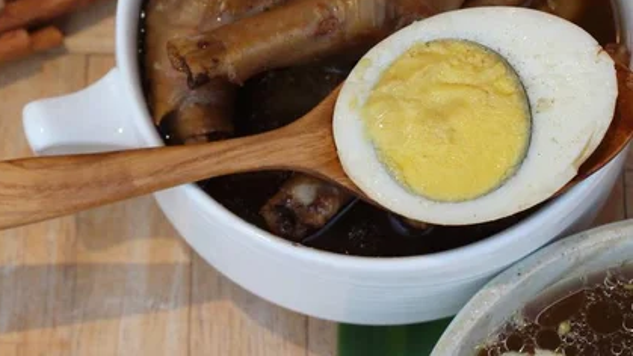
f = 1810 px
To grasp the boiled egg half, the gripper must open about 4.2 cm.
